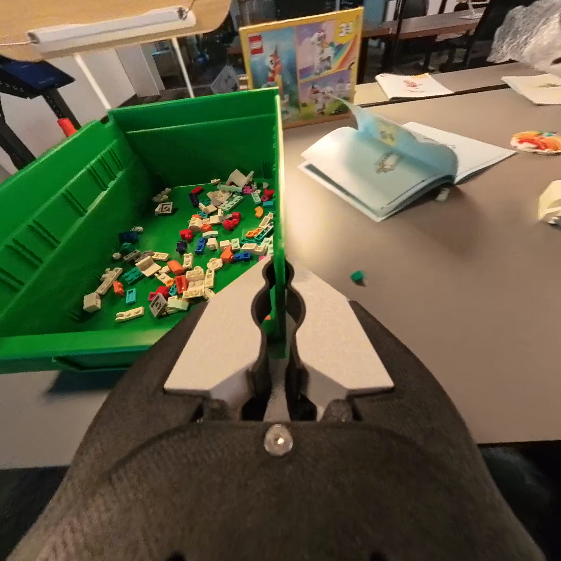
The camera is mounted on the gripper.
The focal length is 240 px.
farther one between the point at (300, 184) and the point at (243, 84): the point at (243, 84)
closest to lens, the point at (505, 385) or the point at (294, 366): the point at (294, 366)
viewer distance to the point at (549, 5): 48.1 centimeters
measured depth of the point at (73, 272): 21.2 centimeters
